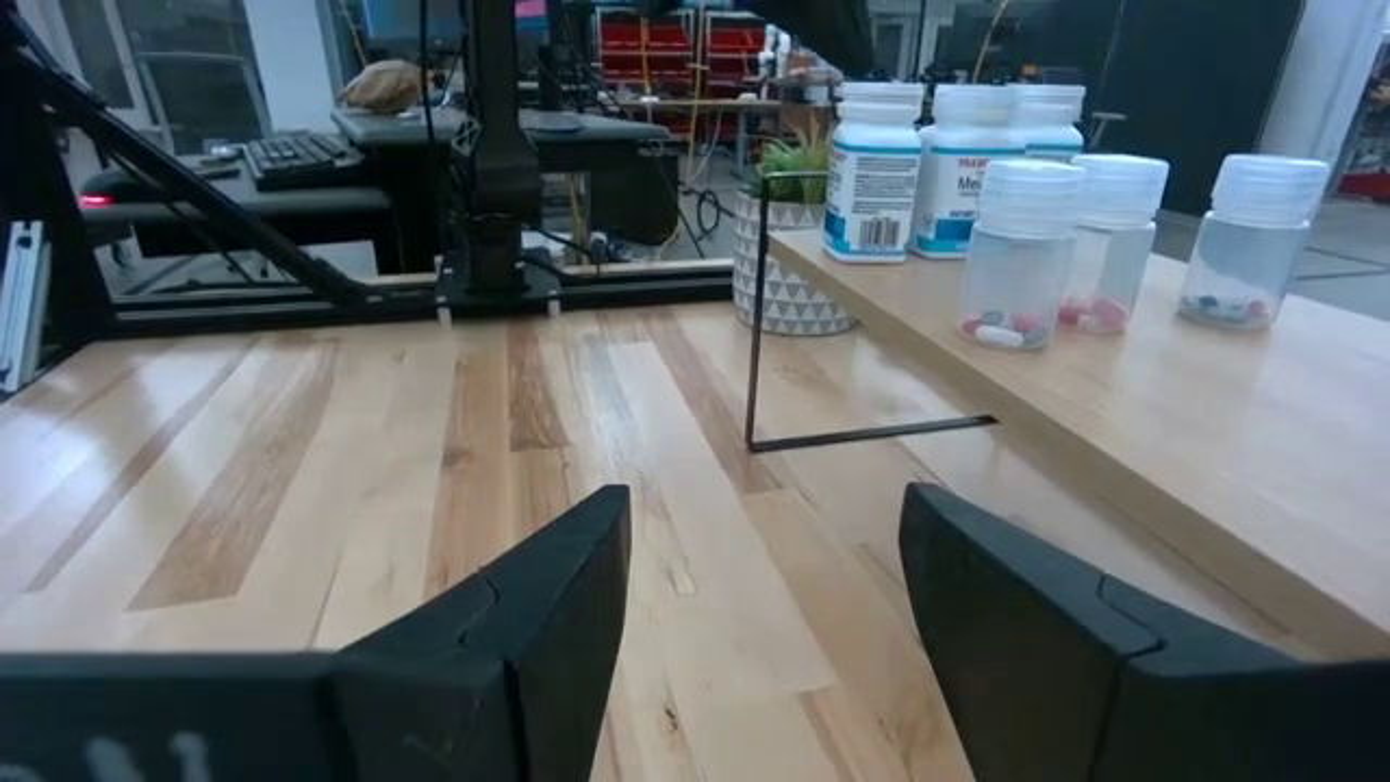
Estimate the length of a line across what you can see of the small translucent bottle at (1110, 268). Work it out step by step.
True size ≈ 6.5 cm
Opposite edges: (1104, 334), (1121, 155)
Size in the image = √((1121 − 1104)² + (334 − 155)²) = 180 px
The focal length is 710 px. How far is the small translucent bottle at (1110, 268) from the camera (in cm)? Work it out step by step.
Depth = focal length × true size / size in the image = 710 × 6.5 / 180 = 25.6 cm
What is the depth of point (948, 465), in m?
0.463
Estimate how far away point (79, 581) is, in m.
0.347
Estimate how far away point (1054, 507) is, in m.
0.422
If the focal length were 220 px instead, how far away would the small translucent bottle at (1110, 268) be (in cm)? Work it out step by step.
Depth = focal length × true size / size in the image = 220 × 6.5 / 180 = 7.9 cm
